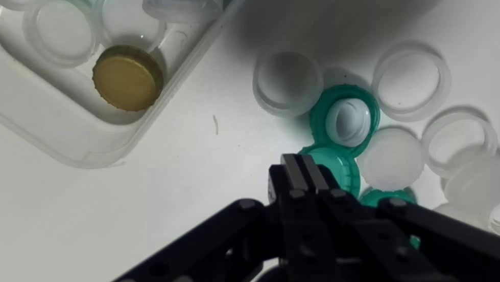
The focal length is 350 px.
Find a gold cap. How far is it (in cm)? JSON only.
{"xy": [127, 80], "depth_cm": 19.7}
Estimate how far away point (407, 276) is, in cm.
8.0
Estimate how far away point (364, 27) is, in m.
0.195
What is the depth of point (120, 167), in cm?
24.1
